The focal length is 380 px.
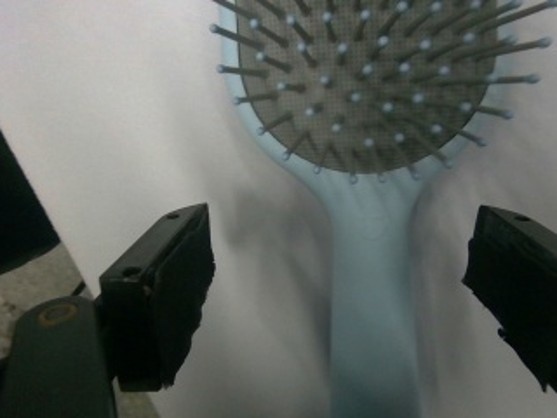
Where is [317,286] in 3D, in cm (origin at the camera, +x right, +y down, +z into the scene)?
(1.3, 2.5, 12.4)

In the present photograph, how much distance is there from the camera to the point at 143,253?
0.234ft

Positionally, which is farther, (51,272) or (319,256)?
(51,272)

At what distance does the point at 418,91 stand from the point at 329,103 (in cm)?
2.1

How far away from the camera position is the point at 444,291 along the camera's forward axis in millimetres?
119

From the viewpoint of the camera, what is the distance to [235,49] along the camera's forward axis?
0.093 meters

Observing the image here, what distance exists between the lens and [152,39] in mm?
116

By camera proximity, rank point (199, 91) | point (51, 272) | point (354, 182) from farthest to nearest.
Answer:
point (51, 272) > point (199, 91) > point (354, 182)

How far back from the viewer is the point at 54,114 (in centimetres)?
12.4

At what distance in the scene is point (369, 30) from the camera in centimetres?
8.7

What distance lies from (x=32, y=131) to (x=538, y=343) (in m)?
0.149

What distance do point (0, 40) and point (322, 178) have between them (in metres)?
0.109

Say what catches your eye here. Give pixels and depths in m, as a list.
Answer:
- handle (369, 288): 0.099 m

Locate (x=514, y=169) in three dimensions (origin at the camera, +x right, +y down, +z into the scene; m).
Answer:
(0.071, -0.012, 0.110)

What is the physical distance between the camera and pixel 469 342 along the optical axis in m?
0.121

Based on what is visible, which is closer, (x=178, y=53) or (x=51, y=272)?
(x=178, y=53)

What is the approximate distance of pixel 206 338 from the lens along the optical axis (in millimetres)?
132

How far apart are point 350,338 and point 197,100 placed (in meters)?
0.083
